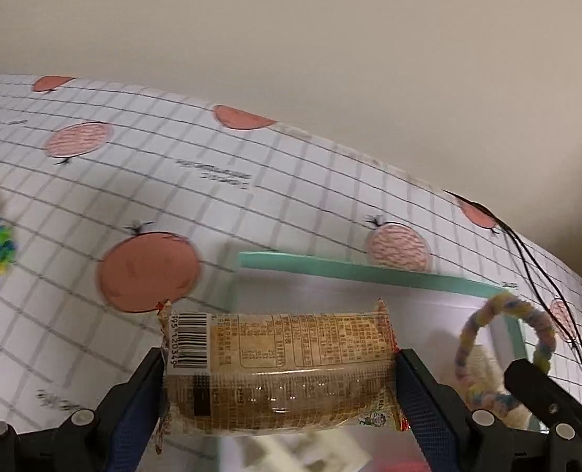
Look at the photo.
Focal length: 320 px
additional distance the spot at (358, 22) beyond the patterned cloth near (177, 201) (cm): 5
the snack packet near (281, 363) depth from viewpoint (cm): 10
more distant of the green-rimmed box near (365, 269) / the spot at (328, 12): spot at (328, 12)
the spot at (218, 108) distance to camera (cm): 33
